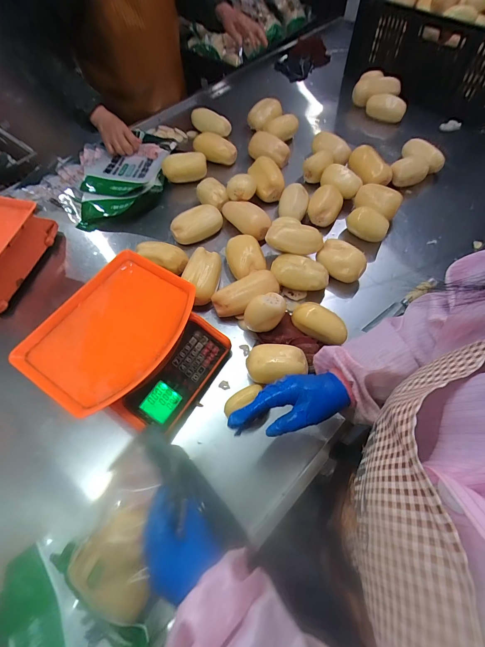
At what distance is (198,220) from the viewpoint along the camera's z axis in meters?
0.726

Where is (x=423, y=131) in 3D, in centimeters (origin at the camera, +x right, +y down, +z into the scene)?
(57.7, -61.3, 94.5)

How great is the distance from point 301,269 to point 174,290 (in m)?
0.279

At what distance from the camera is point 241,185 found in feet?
2.379

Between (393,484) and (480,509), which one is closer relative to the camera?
(480,509)

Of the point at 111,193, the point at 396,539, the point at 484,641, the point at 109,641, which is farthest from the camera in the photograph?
the point at 111,193

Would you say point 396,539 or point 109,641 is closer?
point 396,539

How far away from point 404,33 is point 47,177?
3.650 feet

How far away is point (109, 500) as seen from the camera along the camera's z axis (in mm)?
390

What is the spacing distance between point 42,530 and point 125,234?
1.057 metres

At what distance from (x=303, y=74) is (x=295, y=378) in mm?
1132

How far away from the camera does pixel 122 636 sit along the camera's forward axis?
1.314 ft

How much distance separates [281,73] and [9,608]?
1.528 metres

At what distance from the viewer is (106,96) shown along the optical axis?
2.856ft

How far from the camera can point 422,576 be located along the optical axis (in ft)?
0.621

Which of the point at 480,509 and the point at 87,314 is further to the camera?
the point at 87,314

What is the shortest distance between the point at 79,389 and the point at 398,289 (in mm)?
680

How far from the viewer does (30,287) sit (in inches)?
28.03

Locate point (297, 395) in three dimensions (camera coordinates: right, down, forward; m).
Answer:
(0.074, 0.097, 0.398)

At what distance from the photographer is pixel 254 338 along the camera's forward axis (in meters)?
0.634

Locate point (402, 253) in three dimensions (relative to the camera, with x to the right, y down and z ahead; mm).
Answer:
(394, -171, 729)

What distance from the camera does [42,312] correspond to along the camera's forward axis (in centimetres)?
67.6

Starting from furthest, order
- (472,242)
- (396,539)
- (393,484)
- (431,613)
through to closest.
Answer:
(472,242) > (393,484) > (396,539) > (431,613)
